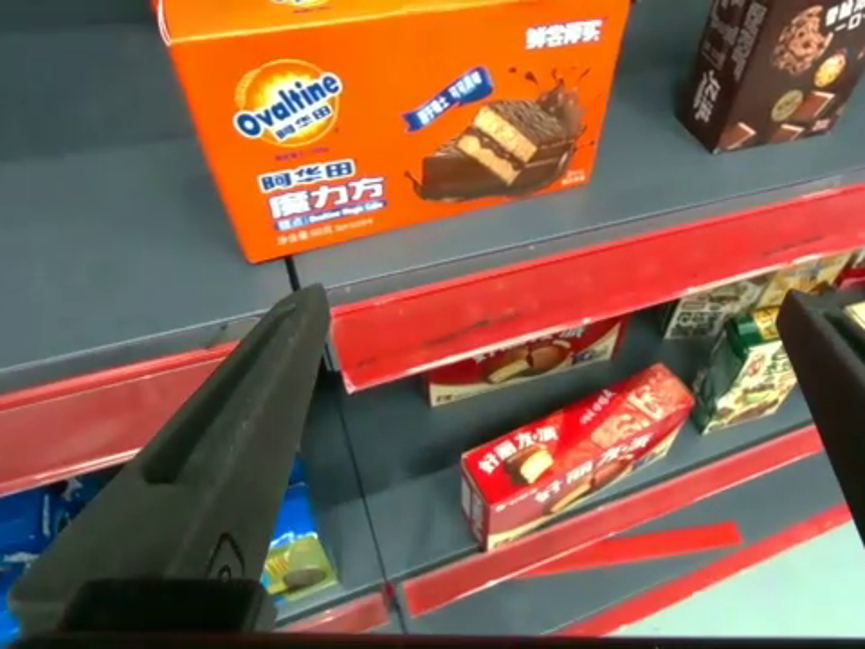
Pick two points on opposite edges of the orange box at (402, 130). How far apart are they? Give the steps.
Physical span: about 16.8 cm
Endpoints: (197, 130), (600, 130)
Apparent span = 600 - 197 = 403 px
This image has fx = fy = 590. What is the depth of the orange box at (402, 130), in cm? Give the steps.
Depth = focal length * physical span / apparent span = 590 * 16.8 / 403 = 24.6 cm
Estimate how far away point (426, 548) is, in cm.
56.5
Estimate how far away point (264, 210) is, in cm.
23.7
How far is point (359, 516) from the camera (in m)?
0.58
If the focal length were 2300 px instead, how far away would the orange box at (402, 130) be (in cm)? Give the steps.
Depth = focal length * physical span / apparent span = 2300 * 16.8 / 403 = 95.9 cm
